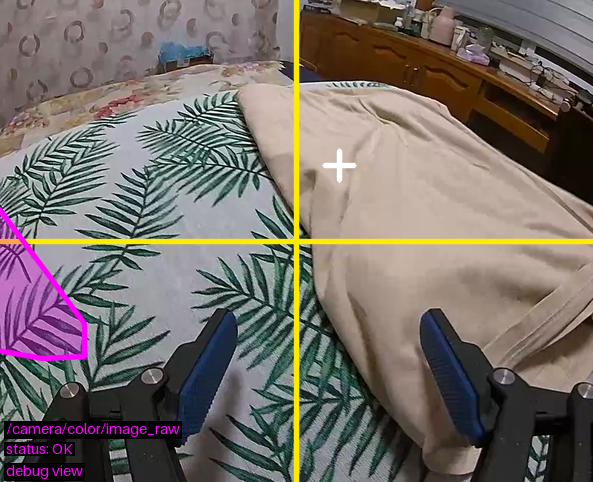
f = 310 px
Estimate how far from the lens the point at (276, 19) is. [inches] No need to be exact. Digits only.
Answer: 69
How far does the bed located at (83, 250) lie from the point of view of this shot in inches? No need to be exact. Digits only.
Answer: 7
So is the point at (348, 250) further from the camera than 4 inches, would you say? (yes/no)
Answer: yes
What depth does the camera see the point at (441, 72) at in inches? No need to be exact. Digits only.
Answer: 47
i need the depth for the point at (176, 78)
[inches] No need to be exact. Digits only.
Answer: 46
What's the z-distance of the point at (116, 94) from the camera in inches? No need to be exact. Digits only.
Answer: 41
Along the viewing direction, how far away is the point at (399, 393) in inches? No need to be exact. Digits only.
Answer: 4
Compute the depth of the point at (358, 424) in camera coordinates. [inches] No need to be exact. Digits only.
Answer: 5
